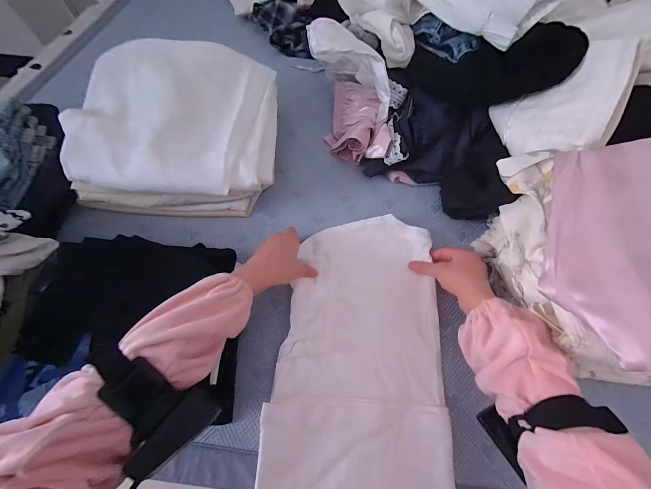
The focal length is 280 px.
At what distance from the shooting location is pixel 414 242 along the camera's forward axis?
445 millimetres

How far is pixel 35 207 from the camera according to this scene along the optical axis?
1.377 ft

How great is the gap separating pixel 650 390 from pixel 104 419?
61.8cm

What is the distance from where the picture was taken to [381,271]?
1.427 ft

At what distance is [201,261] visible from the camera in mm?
419

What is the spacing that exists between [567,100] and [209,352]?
0.547m

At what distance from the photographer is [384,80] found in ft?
1.521

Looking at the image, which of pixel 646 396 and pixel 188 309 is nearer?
pixel 188 309

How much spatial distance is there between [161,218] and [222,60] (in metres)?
0.289

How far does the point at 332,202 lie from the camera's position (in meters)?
0.500

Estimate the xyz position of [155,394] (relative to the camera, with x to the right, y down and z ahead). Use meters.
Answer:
(-0.143, 0.127, 0.232)

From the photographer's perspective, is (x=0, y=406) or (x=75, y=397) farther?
(x=0, y=406)

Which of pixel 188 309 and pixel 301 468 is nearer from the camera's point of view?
pixel 188 309

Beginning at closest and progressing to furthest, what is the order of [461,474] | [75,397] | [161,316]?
[75,397] → [161,316] → [461,474]

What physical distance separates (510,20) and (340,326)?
49.7 cm

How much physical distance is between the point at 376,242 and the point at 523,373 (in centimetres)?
24.9

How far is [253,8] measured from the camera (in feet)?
2.404

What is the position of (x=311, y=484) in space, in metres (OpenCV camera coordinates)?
(-0.015, 0.268, 0.308)

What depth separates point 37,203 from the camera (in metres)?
0.423

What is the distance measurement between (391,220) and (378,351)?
0.676 ft

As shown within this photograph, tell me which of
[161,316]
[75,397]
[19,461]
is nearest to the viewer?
[19,461]

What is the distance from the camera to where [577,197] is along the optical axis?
28.7 centimetres

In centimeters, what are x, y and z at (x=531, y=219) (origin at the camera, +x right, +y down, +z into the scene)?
(25.5, -3.1, 34.1)
